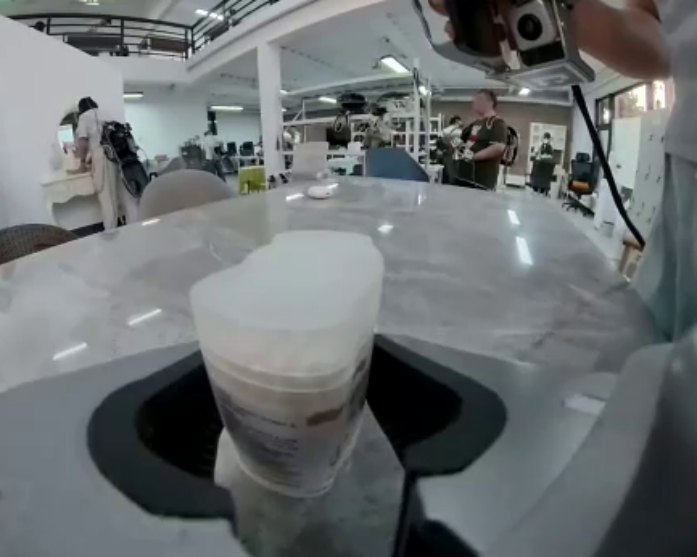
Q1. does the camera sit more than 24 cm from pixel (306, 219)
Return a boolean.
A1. True

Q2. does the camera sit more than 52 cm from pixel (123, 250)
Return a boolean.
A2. False

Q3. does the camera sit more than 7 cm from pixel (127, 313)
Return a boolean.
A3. True

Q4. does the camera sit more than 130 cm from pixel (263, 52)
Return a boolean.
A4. True

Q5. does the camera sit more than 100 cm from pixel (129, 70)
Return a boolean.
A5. True

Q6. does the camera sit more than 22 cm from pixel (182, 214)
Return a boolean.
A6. True

